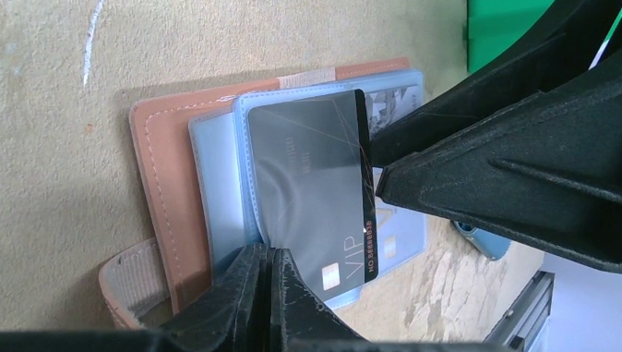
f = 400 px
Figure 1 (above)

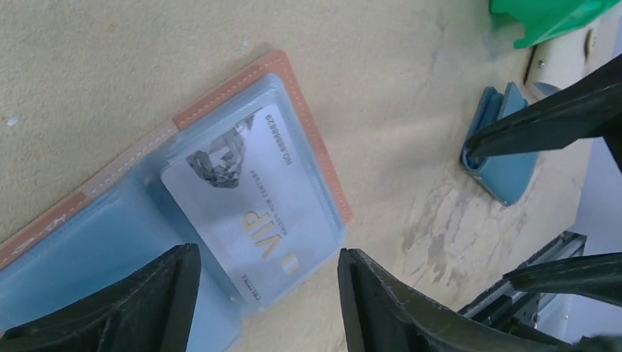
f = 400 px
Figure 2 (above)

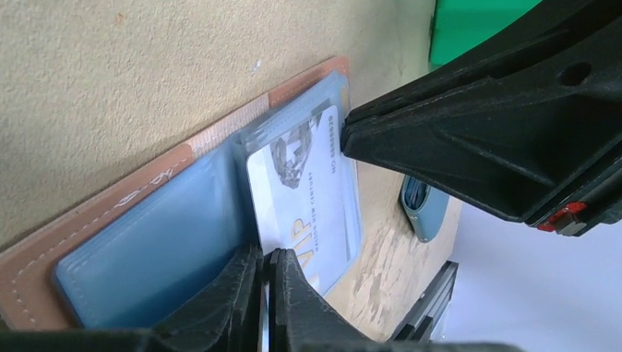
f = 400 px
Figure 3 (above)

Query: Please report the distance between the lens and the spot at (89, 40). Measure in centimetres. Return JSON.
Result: {"answer_cm": 9}
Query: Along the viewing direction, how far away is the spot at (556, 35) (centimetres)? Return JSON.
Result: {"answer_cm": 14}
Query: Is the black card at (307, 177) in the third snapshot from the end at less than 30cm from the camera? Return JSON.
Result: {"answer": true}
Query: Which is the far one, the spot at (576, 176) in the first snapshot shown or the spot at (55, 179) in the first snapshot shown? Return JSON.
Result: {"answer": "spot at (576, 176) in the first snapshot shown"}
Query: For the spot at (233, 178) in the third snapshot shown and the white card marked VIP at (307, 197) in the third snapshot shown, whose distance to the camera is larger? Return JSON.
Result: {"answer": "white card marked VIP at (307, 197) in the third snapshot shown"}
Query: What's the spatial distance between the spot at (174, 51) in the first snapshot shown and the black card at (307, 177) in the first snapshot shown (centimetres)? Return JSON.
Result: {"answer_cm": 6}
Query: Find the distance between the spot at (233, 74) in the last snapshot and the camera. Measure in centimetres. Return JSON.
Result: {"answer_cm": 13}
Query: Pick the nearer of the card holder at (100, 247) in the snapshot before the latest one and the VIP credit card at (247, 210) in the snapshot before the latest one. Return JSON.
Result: {"answer": "card holder"}
